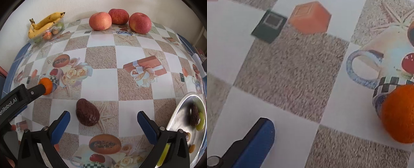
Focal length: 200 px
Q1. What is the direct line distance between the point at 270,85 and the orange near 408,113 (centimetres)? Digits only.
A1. 8.9

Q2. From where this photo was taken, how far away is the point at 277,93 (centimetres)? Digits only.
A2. 13.1

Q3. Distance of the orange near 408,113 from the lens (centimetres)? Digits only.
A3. 9.8

